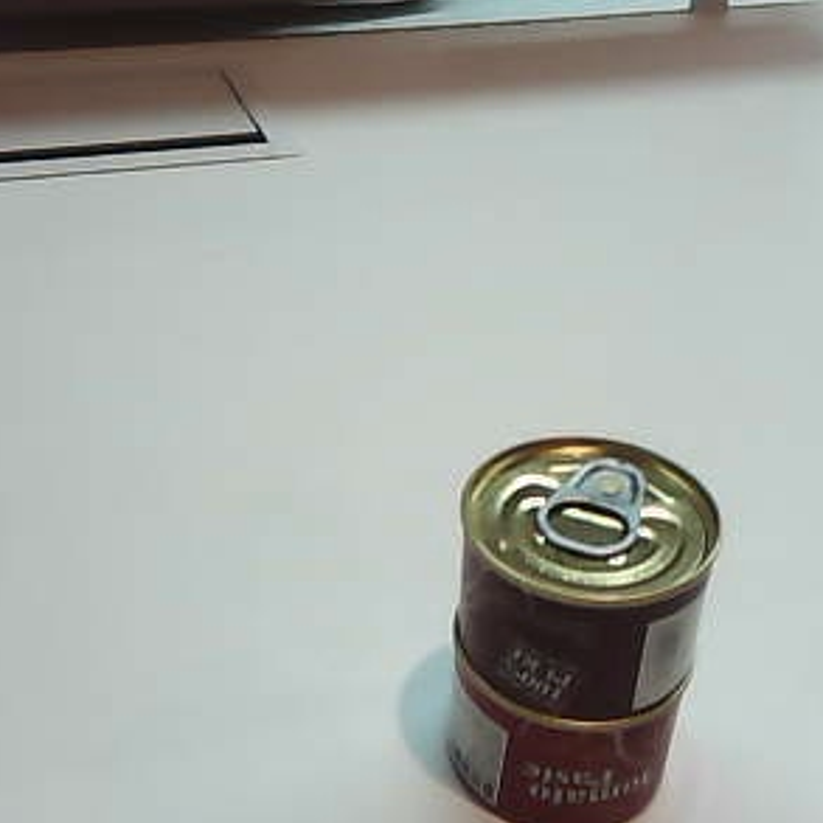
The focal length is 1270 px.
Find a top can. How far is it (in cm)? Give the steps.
Position in the image: (580, 518)
Endpoints: (464, 522), (717, 522)
Apparent span = 717 - 464 = 253 px
Physical span ≈ 5.3 cm
Depth = focal length · physical span / apparent span = 1270 · 5.3 / 253 = 26.6 cm
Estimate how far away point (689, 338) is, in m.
0.469
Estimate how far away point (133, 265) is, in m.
0.485
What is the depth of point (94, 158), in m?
0.559
